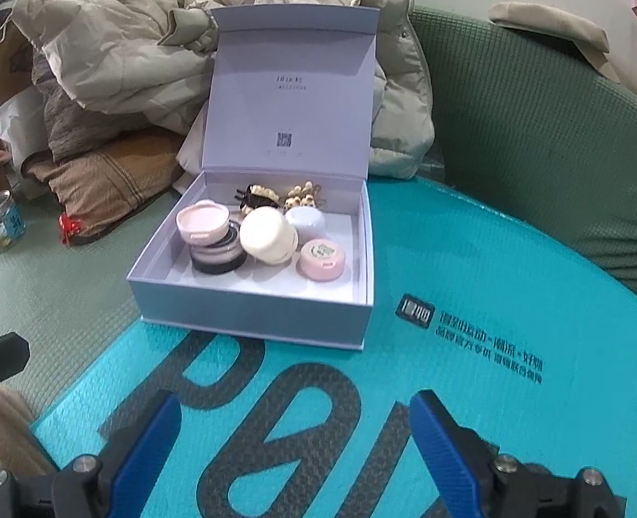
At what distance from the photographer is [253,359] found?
0.28 meters

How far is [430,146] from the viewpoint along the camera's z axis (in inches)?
20.31

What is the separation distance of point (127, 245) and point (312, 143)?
0.27m

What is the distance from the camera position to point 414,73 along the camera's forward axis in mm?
504

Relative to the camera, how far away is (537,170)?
47.5 cm

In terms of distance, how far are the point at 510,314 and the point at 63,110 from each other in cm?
67.6

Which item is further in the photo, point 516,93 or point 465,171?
point 465,171

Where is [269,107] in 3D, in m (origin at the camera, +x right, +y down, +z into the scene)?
(-0.061, -0.201, 0.411)

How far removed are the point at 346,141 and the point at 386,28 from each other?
0.867 ft

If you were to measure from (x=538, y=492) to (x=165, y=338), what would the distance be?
0.31 meters

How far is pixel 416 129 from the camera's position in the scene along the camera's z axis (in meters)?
0.50

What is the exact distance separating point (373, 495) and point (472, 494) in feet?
0.60

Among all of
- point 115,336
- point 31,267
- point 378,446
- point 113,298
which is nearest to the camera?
point 378,446

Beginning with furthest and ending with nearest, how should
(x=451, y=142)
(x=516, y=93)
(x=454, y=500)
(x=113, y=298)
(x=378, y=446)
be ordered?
1. (x=451, y=142)
2. (x=516, y=93)
3. (x=113, y=298)
4. (x=378, y=446)
5. (x=454, y=500)

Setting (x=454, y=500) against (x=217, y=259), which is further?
(x=217, y=259)

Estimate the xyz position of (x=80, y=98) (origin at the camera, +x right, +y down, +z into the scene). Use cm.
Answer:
(-31.2, -23.2, 33.8)

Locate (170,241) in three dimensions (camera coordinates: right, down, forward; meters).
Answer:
(-0.161, -0.022, 0.348)

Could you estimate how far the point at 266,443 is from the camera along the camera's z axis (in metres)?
0.23

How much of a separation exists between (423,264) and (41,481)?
1.319 ft

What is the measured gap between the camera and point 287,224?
342 millimetres

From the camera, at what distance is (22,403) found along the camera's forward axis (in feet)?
0.69

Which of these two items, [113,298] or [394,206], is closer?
[113,298]

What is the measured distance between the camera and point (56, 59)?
0.950ft
